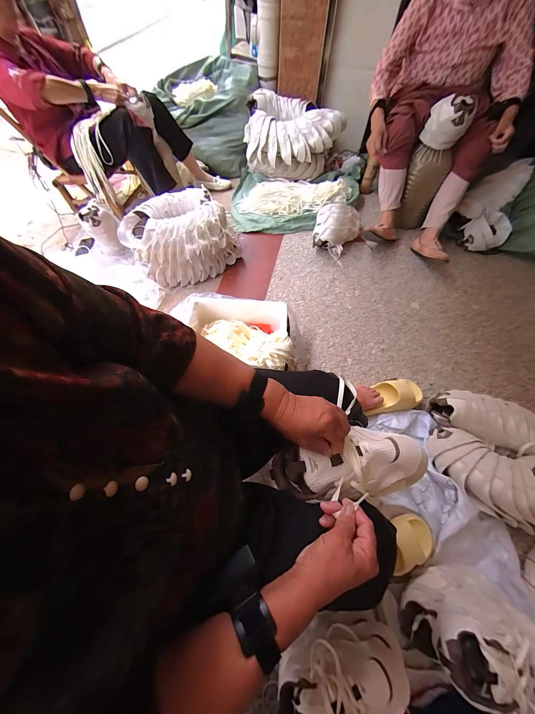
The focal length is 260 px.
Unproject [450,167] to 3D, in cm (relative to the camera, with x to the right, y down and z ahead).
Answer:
(76.8, -79.4, 110.1)

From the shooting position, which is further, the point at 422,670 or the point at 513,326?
the point at 513,326

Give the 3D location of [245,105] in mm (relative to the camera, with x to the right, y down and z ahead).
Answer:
(-123, -1384, 1449)

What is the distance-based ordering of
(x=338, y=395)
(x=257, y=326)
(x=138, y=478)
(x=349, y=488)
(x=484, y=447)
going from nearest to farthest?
(x=138, y=478), (x=349, y=488), (x=338, y=395), (x=484, y=447), (x=257, y=326)

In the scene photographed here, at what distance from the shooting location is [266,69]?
1574 millimetres

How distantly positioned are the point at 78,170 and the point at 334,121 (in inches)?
52.21

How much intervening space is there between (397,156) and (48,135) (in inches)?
63.31

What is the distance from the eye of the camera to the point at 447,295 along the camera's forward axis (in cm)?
114.2

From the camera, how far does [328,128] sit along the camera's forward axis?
1337 millimetres

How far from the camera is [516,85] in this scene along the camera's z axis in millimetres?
995

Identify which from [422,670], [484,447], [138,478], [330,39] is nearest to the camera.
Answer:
[138,478]

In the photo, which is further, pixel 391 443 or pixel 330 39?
pixel 330 39

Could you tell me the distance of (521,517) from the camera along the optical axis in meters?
0.654

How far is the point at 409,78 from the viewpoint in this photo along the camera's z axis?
109.2 cm

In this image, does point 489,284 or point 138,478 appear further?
point 489,284

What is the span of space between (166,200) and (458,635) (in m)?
1.572

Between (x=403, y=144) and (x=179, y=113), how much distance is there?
54.88 inches

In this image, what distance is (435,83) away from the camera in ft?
3.523

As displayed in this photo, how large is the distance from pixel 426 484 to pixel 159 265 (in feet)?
4.086

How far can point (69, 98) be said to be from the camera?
1105mm

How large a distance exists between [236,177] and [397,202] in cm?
103.5

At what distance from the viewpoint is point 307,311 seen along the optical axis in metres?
1.099

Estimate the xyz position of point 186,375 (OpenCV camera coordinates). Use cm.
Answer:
(-10.4, 2.4, 33.5)
